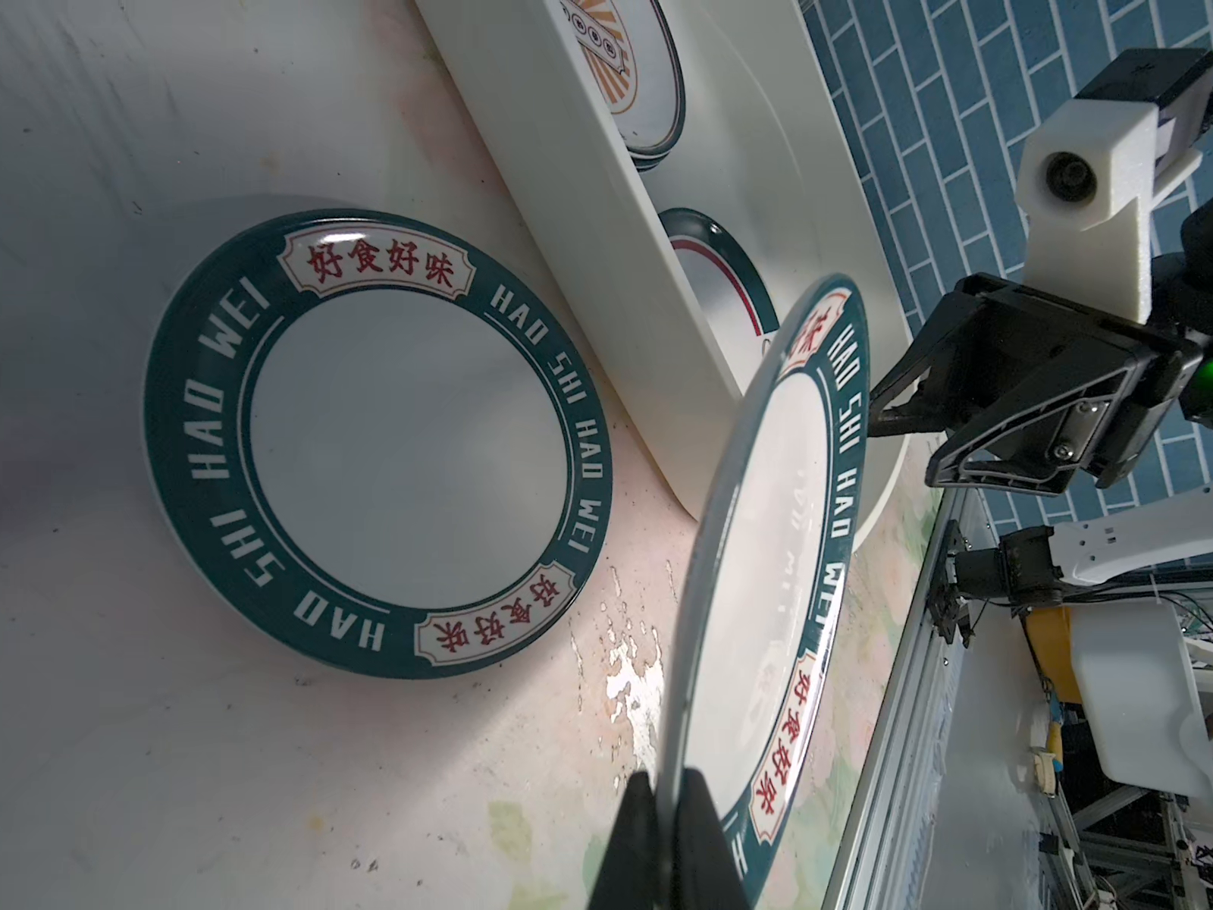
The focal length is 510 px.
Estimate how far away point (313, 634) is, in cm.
17.2
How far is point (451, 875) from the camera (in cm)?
20.2
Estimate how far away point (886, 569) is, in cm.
57.1
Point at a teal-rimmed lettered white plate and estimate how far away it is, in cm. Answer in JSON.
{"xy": [380, 444], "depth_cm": 20.9}
